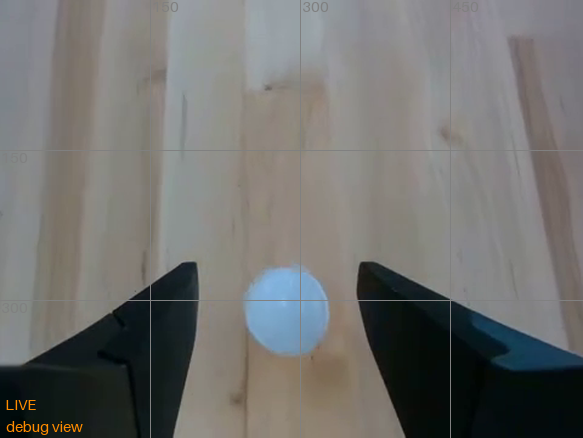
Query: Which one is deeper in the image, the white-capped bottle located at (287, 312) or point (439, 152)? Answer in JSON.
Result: {"answer": "point (439, 152)"}
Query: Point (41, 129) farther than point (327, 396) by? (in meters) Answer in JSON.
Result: {"answer_m": 0.044}
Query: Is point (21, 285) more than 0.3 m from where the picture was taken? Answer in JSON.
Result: {"answer": false}
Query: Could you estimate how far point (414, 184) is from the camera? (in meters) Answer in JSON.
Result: {"answer_m": 0.190}
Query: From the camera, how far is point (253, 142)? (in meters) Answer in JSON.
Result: {"answer_m": 0.202}
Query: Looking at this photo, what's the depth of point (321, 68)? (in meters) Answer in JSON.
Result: {"answer_m": 0.208}
